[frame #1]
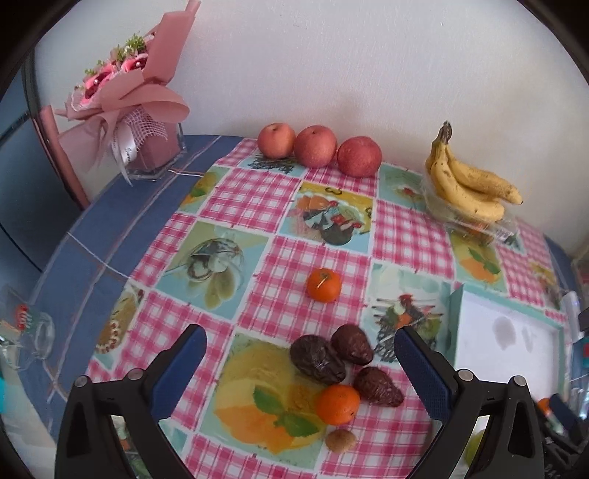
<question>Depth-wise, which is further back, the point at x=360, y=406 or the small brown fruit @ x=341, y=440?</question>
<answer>the point at x=360, y=406</answer>
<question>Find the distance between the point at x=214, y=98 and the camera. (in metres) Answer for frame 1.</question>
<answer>0.375 m</answer>
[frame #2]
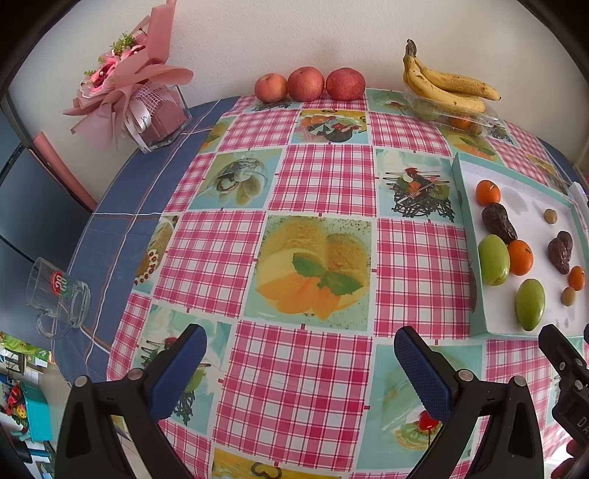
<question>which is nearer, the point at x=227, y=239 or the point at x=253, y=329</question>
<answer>the point at x=253, y=329</answer>
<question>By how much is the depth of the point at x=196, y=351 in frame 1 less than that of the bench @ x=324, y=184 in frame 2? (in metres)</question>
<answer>0.161 m</answer>
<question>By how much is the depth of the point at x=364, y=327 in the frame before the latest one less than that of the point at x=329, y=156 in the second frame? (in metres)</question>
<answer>0.057 m</answer>
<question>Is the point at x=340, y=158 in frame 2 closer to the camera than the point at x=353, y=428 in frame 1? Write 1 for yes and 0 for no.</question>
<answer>0</answer>
